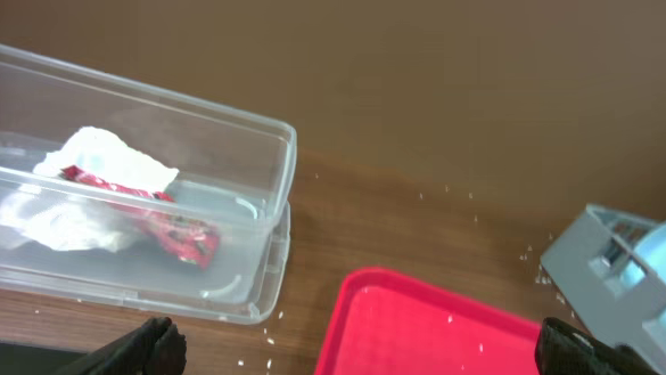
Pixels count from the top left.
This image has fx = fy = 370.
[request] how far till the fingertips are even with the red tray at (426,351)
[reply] About 17.6 centimeters.
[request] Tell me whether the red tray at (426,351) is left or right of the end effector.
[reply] Right.
